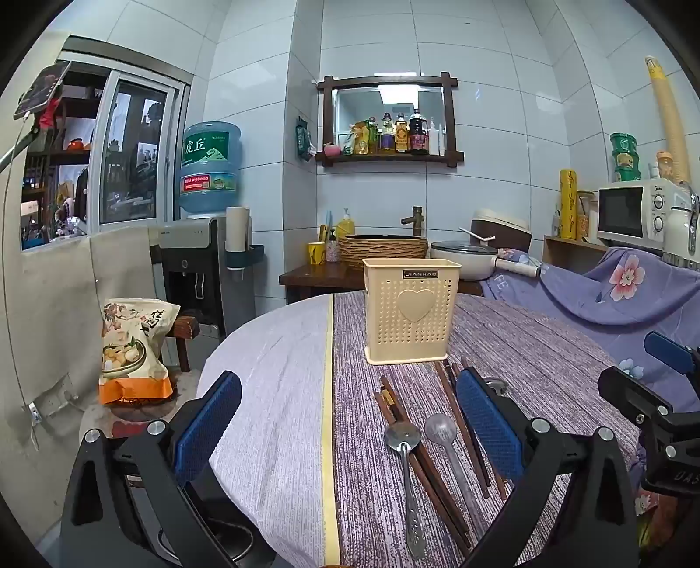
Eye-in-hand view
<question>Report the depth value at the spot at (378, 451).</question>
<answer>9.2in</answer>
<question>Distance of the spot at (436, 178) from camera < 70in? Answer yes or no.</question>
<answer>yes</answer>
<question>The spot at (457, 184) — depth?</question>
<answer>48.5in</answer>
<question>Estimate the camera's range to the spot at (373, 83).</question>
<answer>44.5in</answer>
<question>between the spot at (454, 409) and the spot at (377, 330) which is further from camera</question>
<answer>the spot at (377, 330)</answer>
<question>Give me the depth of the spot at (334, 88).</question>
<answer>47.1in</answer>
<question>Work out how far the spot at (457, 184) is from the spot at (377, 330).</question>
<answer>46.0in</answer>
